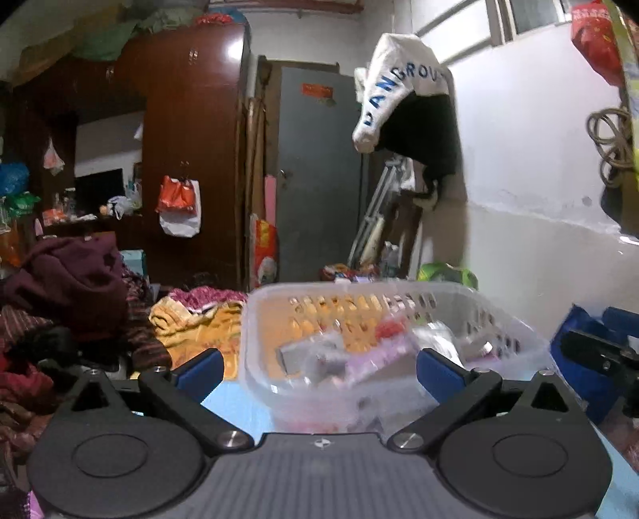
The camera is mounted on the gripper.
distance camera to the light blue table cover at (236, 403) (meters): 0.32
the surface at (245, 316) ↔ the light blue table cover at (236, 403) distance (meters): 0.13
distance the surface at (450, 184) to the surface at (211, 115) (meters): 1.78
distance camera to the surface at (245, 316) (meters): 0.27
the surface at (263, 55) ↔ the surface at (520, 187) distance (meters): 2.65
